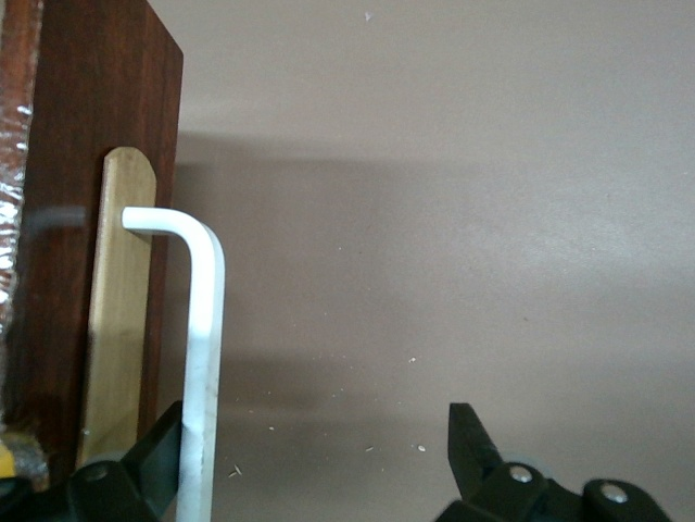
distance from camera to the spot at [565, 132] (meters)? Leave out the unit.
0.272
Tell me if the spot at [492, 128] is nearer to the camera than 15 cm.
No.
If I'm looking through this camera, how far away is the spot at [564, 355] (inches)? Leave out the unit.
10.2
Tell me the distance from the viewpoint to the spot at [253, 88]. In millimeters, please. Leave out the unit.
293
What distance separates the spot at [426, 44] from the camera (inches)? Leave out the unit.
11.3
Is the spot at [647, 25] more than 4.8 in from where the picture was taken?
Yes.
